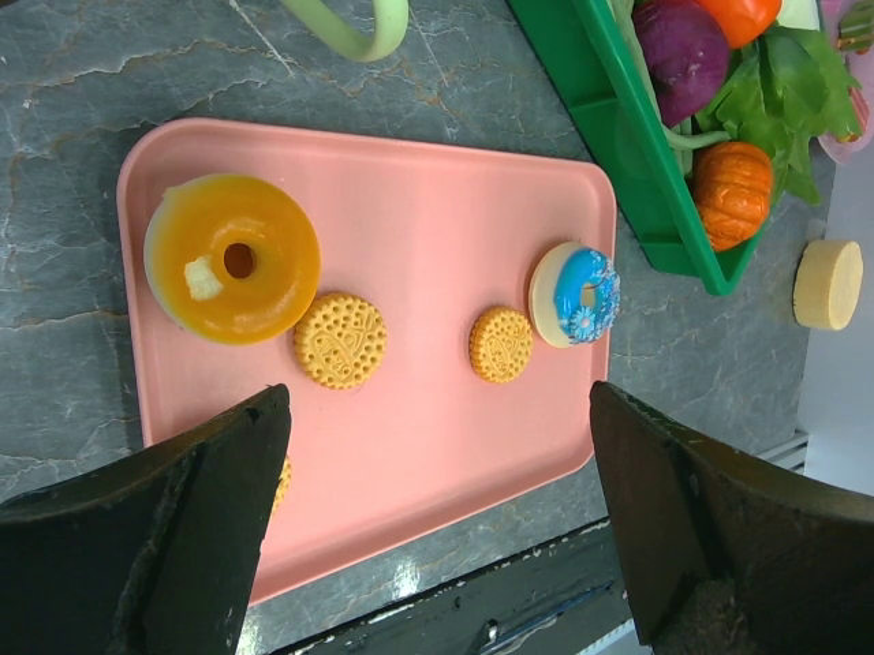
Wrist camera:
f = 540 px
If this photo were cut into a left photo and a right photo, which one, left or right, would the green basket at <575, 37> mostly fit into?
right
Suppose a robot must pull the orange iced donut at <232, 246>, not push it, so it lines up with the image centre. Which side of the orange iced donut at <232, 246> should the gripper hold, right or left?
right
